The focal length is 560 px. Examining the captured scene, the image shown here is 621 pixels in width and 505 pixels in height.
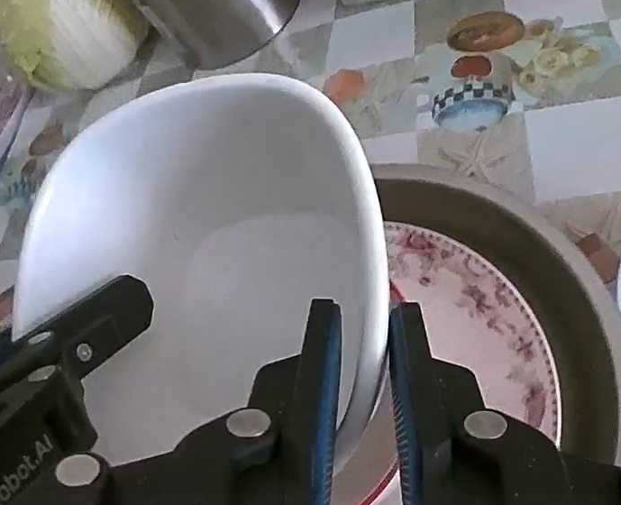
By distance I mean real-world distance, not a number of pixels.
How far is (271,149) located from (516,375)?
12.9 cm

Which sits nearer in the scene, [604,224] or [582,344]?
[582,344]

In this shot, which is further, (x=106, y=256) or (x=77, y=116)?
(x=77, y=116)

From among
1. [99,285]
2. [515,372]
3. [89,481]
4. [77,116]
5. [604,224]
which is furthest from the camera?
[77,116]

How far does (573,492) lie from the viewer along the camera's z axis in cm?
6.7

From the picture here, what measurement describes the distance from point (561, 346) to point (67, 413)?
6.44 inches

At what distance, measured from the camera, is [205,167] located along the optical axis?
0.167 meters

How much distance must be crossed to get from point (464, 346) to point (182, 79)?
0.350 m

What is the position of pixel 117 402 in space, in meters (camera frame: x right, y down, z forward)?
(-0.057, 0.046, 0.155)

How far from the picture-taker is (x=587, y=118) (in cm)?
27.5

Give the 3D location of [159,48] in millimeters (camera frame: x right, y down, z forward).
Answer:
(-150, -194, 499)

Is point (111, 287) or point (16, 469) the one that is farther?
point (111, 287)

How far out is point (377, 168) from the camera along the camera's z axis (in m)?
0.256

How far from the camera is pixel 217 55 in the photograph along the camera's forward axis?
43.1 cm

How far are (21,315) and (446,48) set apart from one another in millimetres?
303

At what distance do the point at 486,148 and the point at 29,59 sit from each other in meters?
0.395

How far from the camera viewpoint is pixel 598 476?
0.069 m

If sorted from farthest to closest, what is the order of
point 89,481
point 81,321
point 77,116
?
point 77,116 → point 81,321 → point 89,481

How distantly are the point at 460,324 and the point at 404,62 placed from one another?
0.656ft

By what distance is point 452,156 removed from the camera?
0.305 meters

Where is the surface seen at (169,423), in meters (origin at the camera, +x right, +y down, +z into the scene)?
(-0.042, 0.052, 0.156)

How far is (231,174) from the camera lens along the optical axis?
16.8 centimetres

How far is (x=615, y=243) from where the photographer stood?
24.3 cm
